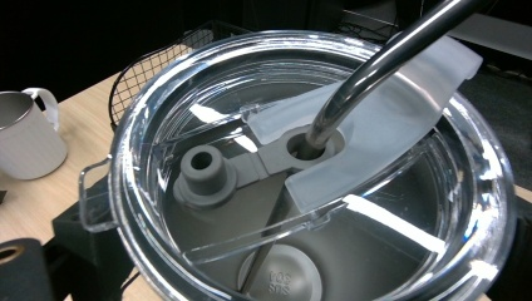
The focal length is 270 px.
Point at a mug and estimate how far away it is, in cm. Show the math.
Position in the image: (31, 144)
Opposite edges: (33, 88), (33, 177)
Span in the image = 177 - 88 = 89 px
True span ≈ 13.1 cm
Depth = focal length · true span / span in the image = 270 · 13.1 / 89 = 39.7 cm
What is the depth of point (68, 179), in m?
0.402
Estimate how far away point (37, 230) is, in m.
0.350
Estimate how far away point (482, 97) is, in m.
1.651
